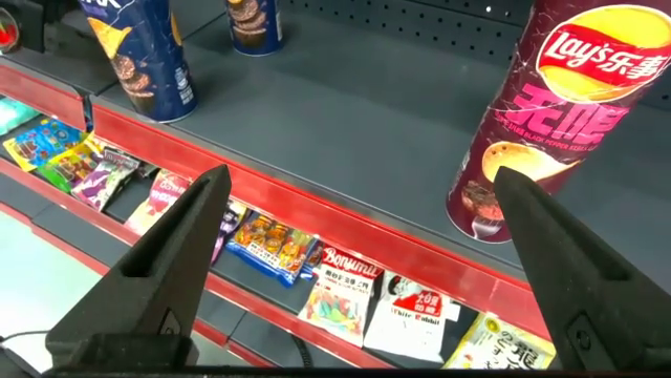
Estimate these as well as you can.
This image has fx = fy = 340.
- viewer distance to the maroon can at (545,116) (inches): 7.4
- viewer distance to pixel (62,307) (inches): 45.3
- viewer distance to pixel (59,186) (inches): 32.4
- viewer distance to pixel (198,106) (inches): 14.8
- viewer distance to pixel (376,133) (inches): 14.2
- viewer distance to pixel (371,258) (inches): 11.9
